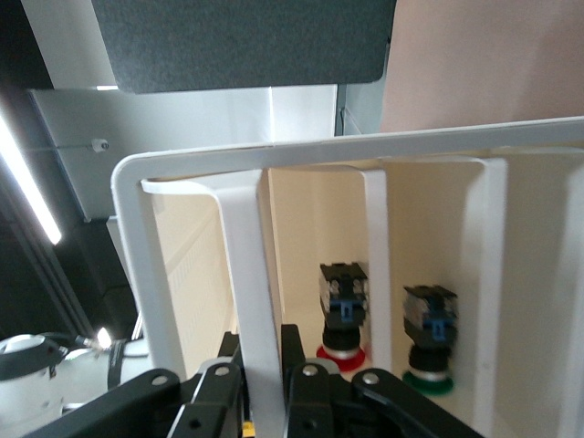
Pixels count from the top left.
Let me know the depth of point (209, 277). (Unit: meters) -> About 0.284 m
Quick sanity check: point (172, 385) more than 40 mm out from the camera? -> Yes
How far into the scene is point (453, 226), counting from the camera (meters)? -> About 0.247 m
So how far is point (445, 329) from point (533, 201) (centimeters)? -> About 10.8 cm
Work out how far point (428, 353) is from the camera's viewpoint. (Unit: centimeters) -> About 26.6 cm
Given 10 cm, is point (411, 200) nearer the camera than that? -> No
